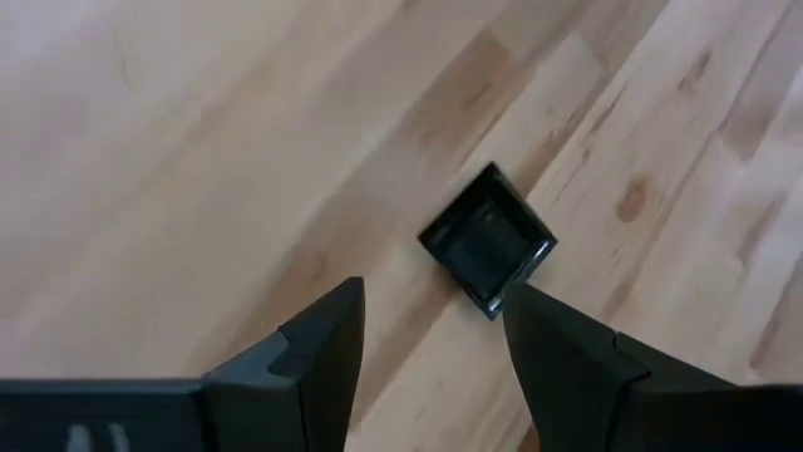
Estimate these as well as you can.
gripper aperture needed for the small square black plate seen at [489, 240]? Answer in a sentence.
The small square black plate seen at [489, 240] has a width of 0.060 m.
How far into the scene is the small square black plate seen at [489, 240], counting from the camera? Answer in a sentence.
The camera sees the small square black plate seen at [489, 240] at a depth of 0.225 m.
